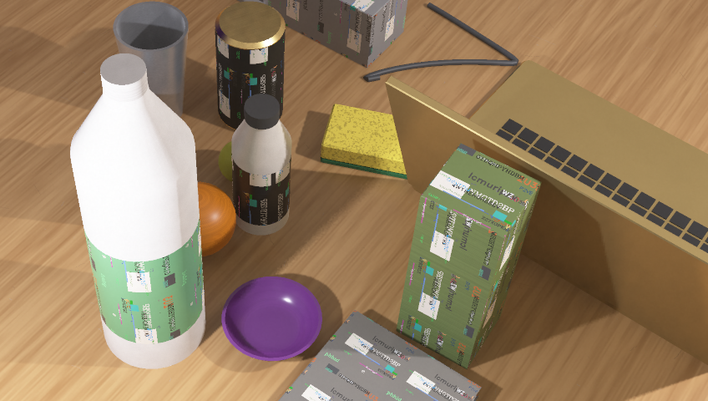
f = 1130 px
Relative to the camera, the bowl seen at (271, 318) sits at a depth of 996 millimeters.
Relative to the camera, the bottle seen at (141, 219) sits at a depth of 802 millimeters.
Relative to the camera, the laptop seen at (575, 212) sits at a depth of 894 millimeters.
